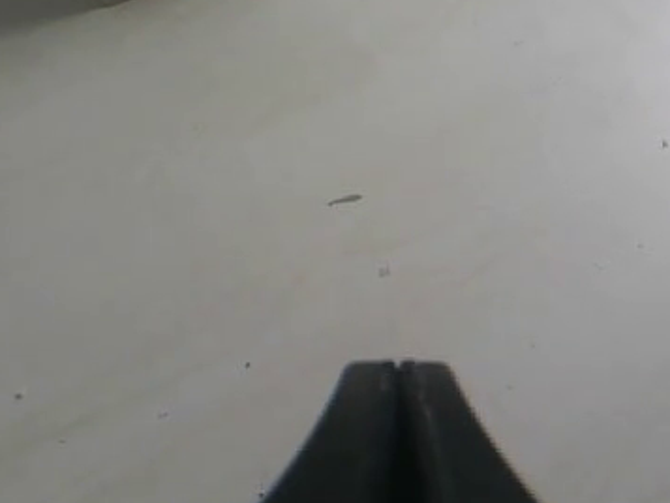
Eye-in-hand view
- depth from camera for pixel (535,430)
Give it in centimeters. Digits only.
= 33.2
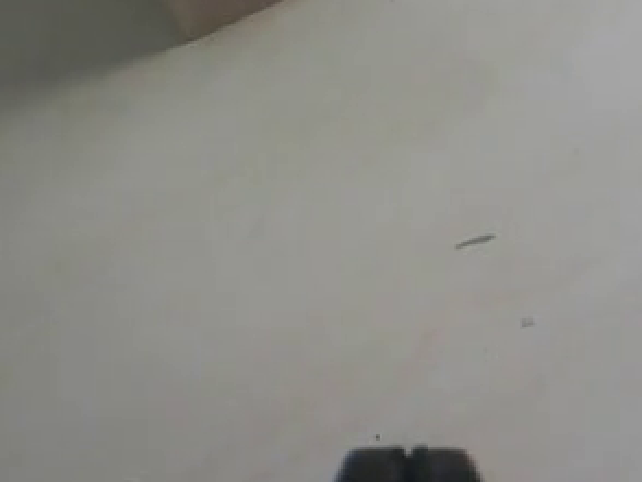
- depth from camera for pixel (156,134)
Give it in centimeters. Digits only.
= 36.1
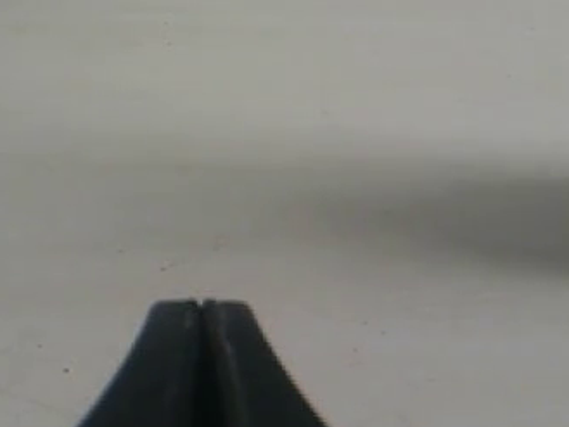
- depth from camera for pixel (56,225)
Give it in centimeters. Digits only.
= 39.0
